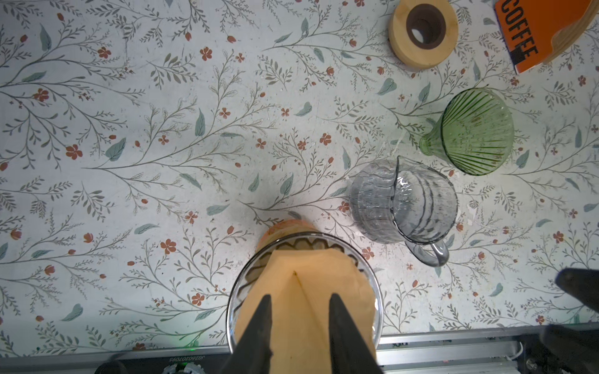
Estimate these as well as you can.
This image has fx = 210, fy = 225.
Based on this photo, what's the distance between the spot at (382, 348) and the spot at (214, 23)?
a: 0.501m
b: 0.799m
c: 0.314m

a

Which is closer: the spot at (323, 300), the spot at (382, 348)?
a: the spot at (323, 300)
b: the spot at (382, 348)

a

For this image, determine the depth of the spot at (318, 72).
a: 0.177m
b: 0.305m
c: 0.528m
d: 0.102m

b

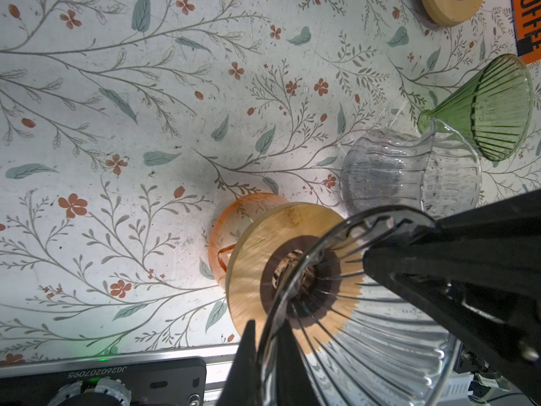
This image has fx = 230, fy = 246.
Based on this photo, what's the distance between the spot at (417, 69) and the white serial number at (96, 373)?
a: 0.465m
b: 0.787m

a

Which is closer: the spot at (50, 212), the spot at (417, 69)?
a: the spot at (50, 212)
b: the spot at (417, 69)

a

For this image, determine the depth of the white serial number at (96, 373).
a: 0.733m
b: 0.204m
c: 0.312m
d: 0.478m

b

